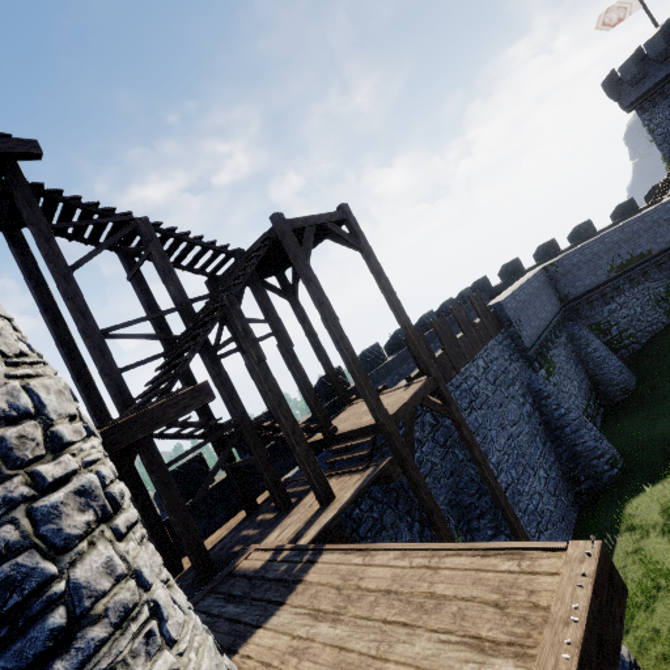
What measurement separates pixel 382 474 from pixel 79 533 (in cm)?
724

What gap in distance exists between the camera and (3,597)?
3.26 meters

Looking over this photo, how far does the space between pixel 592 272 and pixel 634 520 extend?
1553 centimetres

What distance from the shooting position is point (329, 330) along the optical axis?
1072 cm

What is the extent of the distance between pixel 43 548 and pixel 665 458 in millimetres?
21888

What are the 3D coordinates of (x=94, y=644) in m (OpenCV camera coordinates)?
(-2.00, 2.55, 3.55)

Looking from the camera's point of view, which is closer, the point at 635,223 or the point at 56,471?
the point at 56,471

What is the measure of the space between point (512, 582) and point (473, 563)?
62 cm

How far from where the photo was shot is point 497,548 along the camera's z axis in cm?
502

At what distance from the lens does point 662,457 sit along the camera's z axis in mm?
18184

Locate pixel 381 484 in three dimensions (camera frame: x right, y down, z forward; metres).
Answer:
(1.14, 3.69, 10.68)

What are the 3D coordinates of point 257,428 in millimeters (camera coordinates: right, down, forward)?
(-1992, 2343, 10713)

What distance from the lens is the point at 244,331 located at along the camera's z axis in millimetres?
9268

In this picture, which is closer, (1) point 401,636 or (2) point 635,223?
(1) point 401,636

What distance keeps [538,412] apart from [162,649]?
18722 millimetres

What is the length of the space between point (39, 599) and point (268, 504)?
8424 millimetres

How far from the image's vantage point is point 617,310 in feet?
87.0

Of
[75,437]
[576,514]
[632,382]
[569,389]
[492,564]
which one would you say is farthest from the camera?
[632,382]

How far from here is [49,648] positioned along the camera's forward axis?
3.35m

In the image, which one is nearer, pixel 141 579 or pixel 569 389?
pixel 141 579

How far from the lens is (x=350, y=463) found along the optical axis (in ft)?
37.2

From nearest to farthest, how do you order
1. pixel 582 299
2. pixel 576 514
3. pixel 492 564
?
pixel 492 564 → pixel 576 514 → pixel 582 299

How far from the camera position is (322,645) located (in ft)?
16.4
